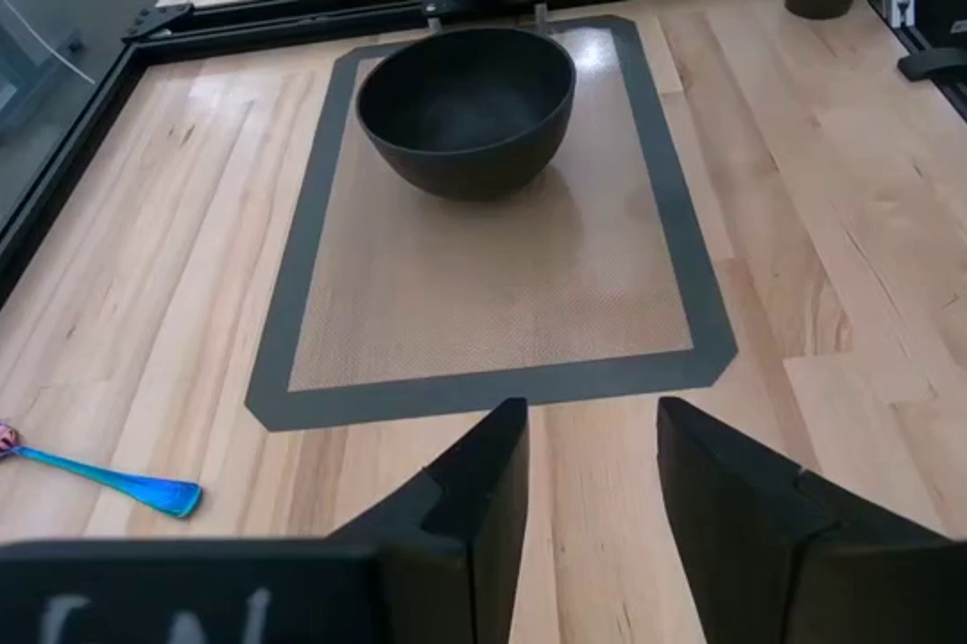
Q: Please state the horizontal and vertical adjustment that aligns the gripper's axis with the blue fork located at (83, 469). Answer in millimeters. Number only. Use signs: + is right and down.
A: [-274, 133]
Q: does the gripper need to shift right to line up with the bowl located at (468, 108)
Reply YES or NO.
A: NO
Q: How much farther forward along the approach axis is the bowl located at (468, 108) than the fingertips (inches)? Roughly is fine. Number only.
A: 15
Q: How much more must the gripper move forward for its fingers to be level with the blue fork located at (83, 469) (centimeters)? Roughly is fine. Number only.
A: 18
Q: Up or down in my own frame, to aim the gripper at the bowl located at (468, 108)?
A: up
